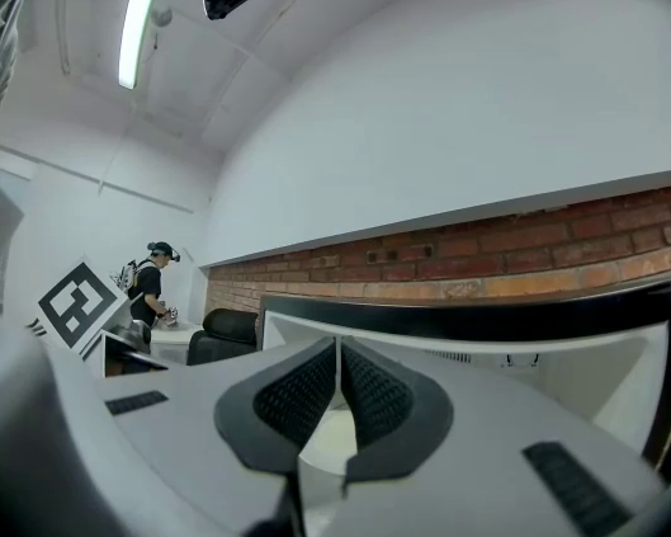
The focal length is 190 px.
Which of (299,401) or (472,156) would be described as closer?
(299,401)

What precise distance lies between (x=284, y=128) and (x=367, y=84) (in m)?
0.664

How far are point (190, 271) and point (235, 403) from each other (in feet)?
9.128

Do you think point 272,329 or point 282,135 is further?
point 282,135

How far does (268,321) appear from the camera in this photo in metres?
0.261

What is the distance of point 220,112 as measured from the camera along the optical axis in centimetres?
160.4

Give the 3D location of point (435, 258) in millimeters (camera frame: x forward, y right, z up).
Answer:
(509, 285, 24)

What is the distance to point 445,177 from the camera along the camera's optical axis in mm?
378

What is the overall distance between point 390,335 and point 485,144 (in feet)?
1.571

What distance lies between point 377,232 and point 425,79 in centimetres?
54.7

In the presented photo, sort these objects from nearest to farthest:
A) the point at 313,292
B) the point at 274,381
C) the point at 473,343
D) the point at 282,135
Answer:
the point at 274,381 → the point at 473,343 → the point at 313,292 → the point at 282,135

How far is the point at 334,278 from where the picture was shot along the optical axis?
2.506ft

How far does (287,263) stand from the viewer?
101.0 cm

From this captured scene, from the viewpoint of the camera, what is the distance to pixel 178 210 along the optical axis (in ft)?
6.584

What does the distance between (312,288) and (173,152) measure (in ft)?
9.274

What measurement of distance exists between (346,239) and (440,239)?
29.4 cm

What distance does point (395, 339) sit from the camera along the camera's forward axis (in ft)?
0.432

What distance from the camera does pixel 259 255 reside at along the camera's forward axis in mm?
1046

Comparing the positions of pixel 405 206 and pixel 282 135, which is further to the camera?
pixel 282 135

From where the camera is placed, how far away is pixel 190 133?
1947mm

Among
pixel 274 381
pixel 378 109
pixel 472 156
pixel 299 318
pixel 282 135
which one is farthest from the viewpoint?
pixel 282 135

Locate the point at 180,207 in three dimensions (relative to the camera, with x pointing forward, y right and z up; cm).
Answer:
(202.7, -203.1, 74.3)

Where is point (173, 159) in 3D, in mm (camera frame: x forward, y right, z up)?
(1860, -2198, 1394)
